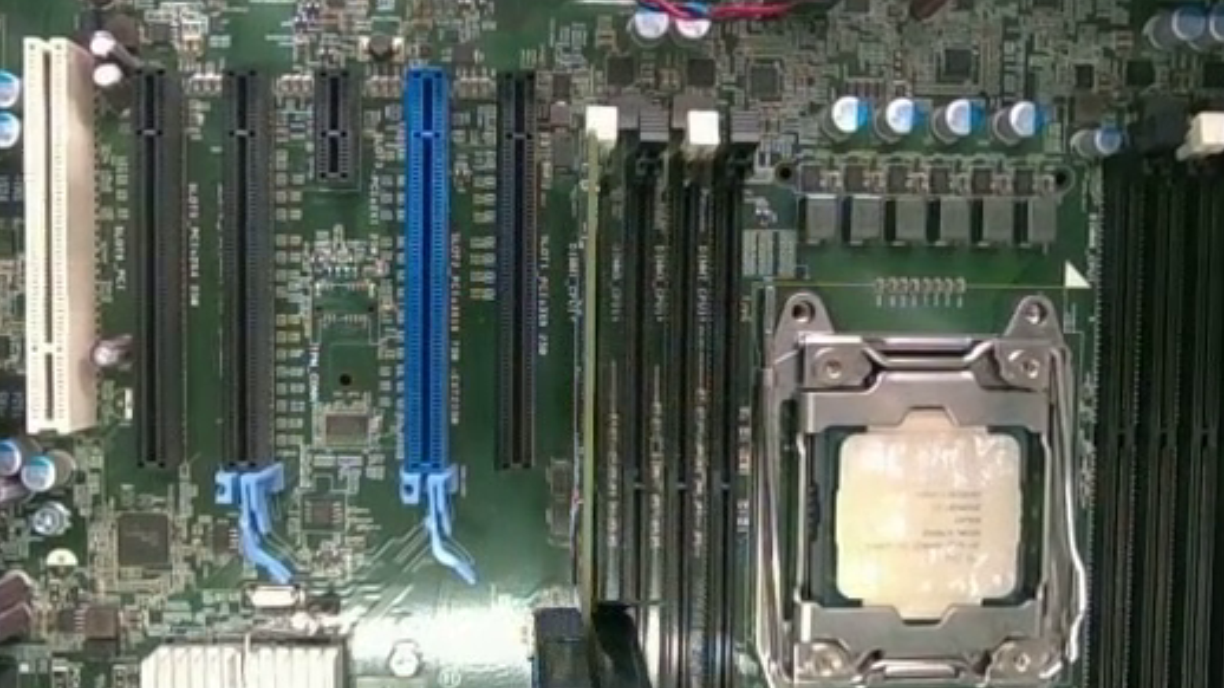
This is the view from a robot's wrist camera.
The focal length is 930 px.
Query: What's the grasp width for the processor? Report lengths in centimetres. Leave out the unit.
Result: 4.4
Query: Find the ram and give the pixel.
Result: (589, 381)
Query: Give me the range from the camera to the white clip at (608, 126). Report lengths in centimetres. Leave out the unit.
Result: 20.0
